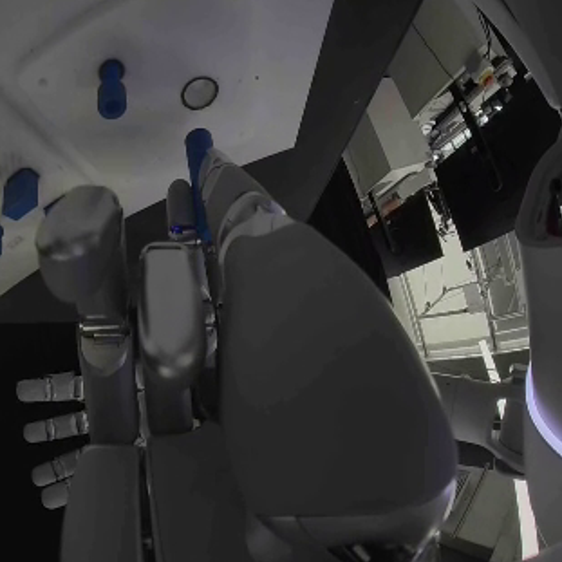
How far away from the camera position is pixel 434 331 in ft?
11.934

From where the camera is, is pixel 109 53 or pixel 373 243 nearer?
pixel 109 53

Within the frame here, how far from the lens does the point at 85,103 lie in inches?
3.27

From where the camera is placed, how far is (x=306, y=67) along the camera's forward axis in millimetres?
144

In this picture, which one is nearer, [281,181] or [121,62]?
[121,62]

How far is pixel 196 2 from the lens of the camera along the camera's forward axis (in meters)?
0.071

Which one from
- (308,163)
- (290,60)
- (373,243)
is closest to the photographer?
(290,60)

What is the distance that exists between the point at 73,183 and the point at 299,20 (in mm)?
165

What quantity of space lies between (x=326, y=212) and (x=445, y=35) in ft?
3.145

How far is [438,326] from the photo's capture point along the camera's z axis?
355.5 centimetres

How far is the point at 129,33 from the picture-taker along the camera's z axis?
68 millimetres

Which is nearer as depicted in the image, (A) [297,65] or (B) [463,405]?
(A) [297,65]

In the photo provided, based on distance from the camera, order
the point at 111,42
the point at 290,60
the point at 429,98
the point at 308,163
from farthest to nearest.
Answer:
the point at 429,98, the point at 308,163, the point at 290,60, the point at 111,42

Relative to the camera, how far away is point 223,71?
11.3 cm

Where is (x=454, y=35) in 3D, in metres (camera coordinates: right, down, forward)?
(0.640, -0.694, 0.568)

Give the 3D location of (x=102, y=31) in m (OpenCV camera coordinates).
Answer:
(-0.071, -0.079, 0.060)

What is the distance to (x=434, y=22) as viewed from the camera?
23.71 inches

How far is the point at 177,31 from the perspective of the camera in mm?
79

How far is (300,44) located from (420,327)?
14.146 ft

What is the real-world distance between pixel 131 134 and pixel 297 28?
111 millimetres

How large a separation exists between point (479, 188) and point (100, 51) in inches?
48.53

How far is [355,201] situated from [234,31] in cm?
145.5

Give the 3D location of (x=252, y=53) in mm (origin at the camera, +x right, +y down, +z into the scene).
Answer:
(-15, -102, 112)
